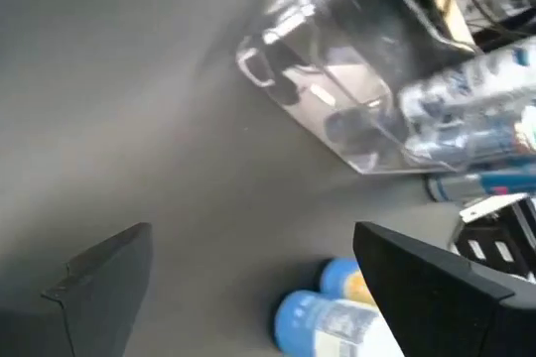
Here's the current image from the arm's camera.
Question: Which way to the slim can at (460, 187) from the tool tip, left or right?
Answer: Right.

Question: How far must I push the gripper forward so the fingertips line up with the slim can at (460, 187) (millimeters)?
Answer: About 308 millimeters.

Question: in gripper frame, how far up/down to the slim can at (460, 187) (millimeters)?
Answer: 100 millimeters down.

